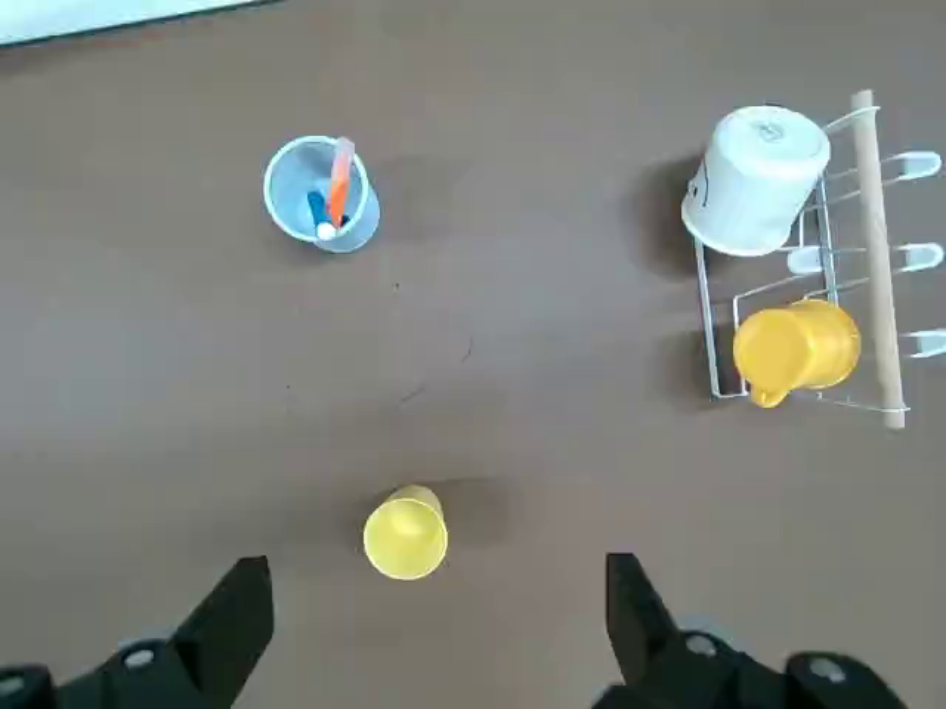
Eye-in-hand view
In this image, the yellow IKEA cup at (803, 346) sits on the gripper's right.
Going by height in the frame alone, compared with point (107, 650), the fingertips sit higher.
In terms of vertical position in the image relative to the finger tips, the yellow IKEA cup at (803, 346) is further up.
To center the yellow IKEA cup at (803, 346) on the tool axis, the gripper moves 25.4 cm right and 3.1 cm up.
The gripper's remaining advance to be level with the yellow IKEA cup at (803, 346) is 27.7 cm.
